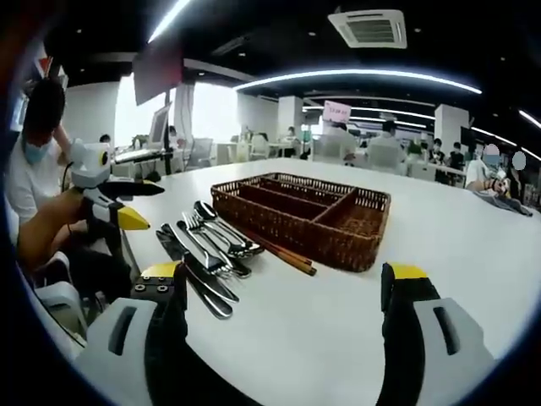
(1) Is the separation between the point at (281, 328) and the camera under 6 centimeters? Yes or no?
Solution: No.
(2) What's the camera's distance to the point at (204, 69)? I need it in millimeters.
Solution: 2956 millimeters.
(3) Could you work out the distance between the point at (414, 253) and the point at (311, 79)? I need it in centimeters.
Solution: 434.1 centimeters.
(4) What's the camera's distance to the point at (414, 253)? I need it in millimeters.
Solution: 233 millimeters.
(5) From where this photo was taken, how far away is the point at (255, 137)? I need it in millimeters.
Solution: 3408 millimeters.
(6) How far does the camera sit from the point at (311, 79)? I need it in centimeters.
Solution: 359.3 centimeters.
